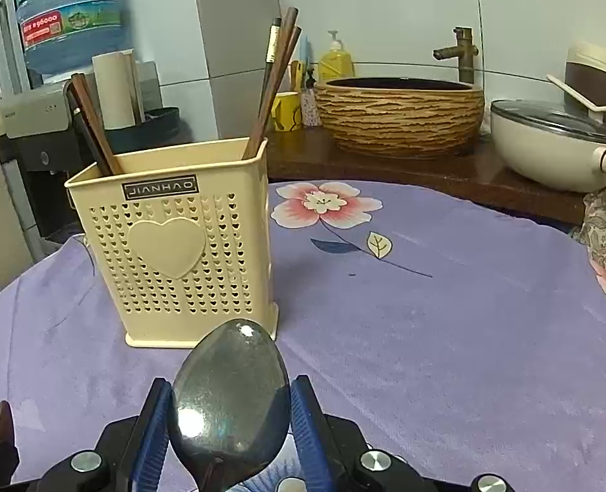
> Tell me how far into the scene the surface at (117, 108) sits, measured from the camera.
The distance from the camera to the surface at (117, 108) is 28.2 in.
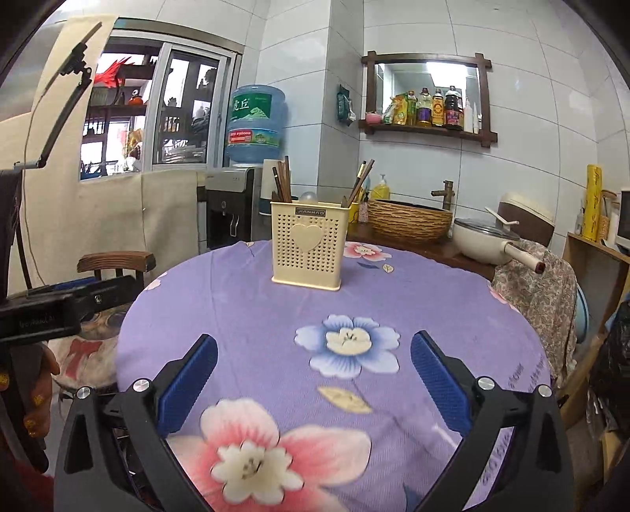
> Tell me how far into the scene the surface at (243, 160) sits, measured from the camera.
The distance from the camera to the surface at (243, 160) is 39.4 in.
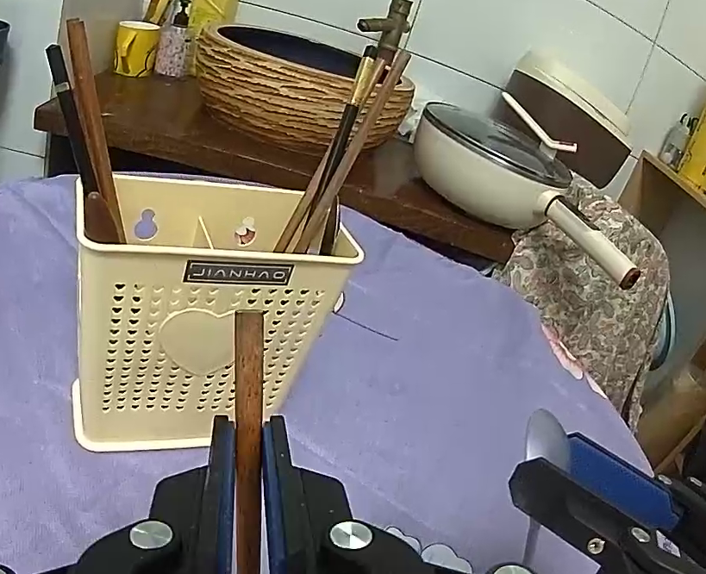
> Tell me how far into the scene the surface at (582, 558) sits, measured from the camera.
The distance from the camera to the surface at (582, 558) is 13.6 in.
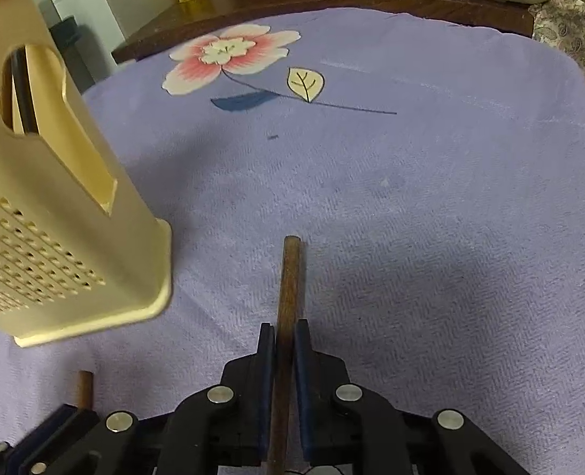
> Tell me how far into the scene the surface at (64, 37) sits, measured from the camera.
The distance from the camera to the surface at (64, 37) is 18.2 in.
